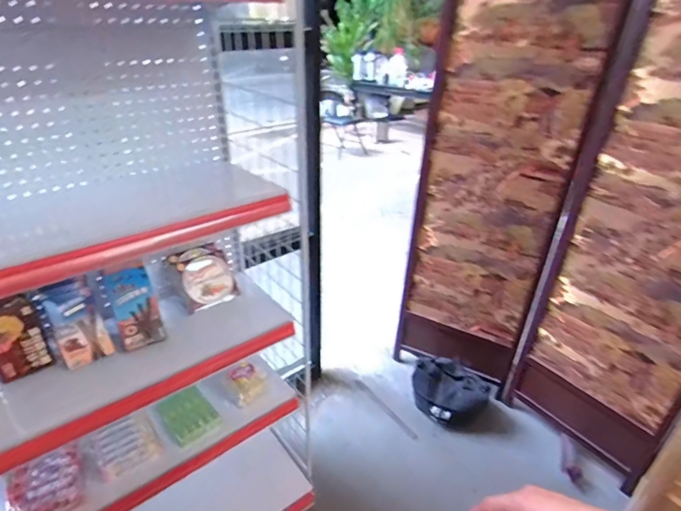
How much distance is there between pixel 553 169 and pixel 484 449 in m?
0.976

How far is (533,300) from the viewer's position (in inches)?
59.46

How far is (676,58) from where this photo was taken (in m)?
1.024

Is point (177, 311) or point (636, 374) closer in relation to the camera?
point (177, 311)

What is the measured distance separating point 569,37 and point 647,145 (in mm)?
349

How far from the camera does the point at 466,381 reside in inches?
64.52

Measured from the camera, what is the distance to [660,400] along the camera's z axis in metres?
1.289

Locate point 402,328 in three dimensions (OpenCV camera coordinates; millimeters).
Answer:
(266, 314, 1823)

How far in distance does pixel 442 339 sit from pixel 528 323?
354 mm

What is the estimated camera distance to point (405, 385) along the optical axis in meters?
1.815

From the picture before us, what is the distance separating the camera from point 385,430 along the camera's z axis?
5.260 feet

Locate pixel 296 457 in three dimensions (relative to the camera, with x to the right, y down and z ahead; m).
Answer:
(-0.135, 0.629, 1.325)

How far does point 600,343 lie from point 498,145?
0.716 meters

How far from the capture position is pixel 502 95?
1.305 metres

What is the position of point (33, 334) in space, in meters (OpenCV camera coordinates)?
(-0.593, 0.153, 0.825)

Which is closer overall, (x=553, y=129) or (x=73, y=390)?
(x=73, y=390)

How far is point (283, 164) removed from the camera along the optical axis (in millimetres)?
877

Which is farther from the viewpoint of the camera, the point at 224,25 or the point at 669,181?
the point at 669,181

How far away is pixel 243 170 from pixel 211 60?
24.9 centimetres

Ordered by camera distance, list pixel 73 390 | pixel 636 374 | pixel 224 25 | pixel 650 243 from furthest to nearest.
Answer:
pixel 636 374
pixel 650 243
pixel 73 390
pixel 224 25

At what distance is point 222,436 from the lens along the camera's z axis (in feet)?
3.439

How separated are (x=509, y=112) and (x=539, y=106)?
8.3 cm

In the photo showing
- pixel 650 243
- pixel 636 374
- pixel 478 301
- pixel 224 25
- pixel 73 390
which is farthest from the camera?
pixel 478 301
